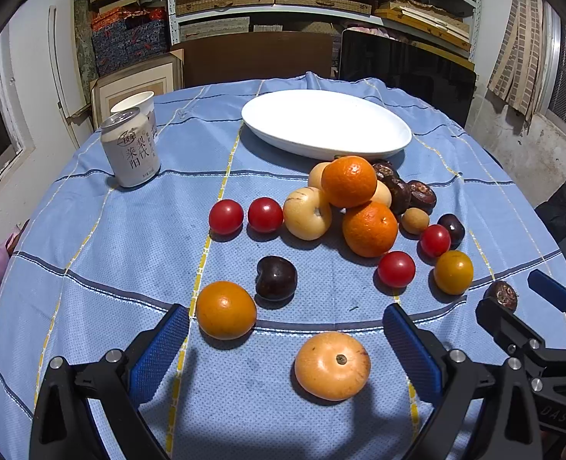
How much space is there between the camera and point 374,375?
128 millimetres

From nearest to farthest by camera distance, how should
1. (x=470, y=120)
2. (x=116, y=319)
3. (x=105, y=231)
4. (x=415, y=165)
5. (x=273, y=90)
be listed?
(x=116, y=319) → (x=105, y=231) → (x=415, y=165) → (x=273, y=90) → (x=470, y=120)

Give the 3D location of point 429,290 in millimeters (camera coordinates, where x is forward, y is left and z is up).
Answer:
(171, -127, -51)

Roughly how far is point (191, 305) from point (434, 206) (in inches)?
10.28

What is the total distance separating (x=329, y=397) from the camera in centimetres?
10.4

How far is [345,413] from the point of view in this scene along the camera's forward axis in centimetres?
11.1

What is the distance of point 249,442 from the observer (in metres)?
0.098

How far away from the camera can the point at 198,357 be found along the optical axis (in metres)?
0.136

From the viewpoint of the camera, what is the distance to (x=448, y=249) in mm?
179

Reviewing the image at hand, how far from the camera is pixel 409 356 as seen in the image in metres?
0.074

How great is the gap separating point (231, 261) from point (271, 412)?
11.9cm

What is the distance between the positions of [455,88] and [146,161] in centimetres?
174.7

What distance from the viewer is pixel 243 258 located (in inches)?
7.54

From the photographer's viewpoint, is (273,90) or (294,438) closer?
(294,438)

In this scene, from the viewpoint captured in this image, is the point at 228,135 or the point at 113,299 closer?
the point at 113,299

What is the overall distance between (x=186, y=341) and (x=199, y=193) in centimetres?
15.6

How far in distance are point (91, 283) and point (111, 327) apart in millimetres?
56

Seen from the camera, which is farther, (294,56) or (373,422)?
(294,56)

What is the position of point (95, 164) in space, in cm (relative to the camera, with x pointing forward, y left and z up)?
(28.3, 30.4, 11.0)

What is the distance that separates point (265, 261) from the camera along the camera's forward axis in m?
0.161

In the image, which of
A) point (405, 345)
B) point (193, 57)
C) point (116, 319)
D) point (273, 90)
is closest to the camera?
point (405, 345)

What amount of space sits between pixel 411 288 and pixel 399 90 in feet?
2.268

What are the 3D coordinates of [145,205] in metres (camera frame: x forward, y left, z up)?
(0.233, 0.154, 0.029)
